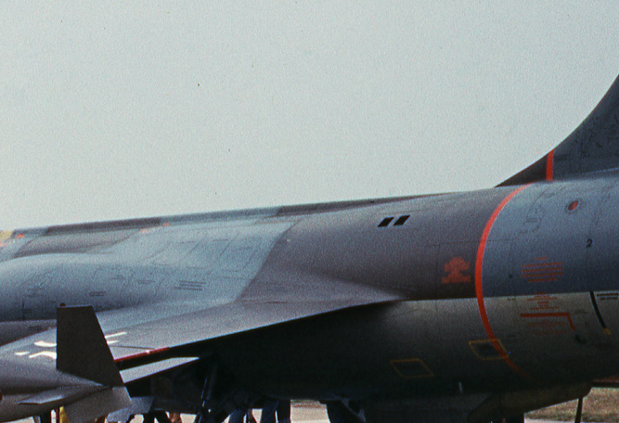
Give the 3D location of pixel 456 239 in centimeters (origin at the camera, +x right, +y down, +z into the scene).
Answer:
(110, 21, 948)

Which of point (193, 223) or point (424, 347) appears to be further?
point (193, 223)

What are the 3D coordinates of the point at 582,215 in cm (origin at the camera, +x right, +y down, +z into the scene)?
(189, 3, 874)

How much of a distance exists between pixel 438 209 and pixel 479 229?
0.67 meters

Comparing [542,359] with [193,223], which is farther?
[193,223]

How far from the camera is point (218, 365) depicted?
34.6 feet

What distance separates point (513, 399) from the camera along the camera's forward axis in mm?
10457

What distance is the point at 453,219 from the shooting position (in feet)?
31.7

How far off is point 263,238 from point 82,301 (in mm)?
1903

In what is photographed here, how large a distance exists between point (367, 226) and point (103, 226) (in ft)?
12.0

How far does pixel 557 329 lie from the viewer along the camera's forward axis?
8781 mm

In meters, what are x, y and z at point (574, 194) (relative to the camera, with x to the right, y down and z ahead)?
(1.89, -0.12, 8.97)

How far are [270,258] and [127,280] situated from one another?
1.50 m

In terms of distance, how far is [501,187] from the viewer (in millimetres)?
9867

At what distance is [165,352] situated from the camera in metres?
9.40

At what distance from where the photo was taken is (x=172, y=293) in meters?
11.2

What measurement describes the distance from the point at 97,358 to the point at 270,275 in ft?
7.46

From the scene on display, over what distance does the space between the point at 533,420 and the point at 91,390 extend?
1519 cm

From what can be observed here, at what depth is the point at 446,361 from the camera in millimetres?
9543

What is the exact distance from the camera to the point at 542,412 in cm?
2484

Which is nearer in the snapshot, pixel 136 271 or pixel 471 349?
pixel 471 349
